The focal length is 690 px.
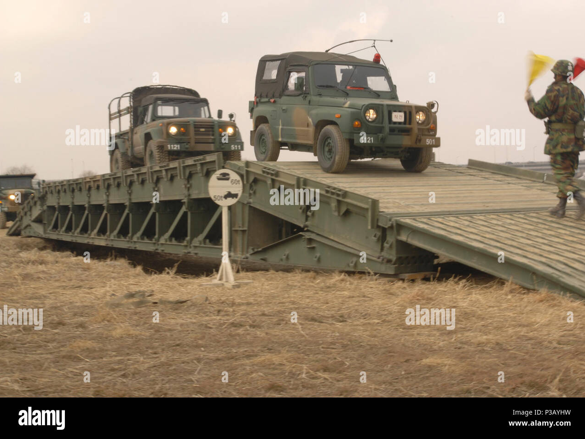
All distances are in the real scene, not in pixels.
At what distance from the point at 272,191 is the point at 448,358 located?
20.8ft

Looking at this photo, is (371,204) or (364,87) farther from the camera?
(364,87)

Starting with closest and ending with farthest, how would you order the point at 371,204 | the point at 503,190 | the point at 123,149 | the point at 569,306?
the point at 569,306, the point at 371,204, the point at 503,190, the point at 123,149

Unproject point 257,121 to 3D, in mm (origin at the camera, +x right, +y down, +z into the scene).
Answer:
(-721, -1994, 14088)

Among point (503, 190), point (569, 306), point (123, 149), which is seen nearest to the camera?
point (569, 306)

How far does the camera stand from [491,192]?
11.4 metres

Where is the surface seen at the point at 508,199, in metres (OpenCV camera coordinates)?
(3.42, -0.32, 10.96)

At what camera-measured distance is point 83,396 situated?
14.8 feet

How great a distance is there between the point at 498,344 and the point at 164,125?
11355 mm

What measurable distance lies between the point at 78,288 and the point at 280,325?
4.00 metres

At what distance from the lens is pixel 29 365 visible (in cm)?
530

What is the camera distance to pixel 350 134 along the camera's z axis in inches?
450

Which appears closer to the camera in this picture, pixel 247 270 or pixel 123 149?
pixel 247 270

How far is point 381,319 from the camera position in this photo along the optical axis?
6.85m

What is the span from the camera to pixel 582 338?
589 centimetres

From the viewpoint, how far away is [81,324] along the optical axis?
6.76m

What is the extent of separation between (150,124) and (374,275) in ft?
27.8

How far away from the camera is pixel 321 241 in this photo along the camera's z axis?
1041cm

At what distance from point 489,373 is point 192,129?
11957 millimetres

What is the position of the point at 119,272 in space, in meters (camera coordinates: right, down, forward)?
(-2.90, 0.88, 11.60)

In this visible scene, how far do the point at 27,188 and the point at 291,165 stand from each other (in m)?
20.6

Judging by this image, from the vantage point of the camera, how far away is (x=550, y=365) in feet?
16.5

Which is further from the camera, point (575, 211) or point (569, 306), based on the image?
point (575, 211)
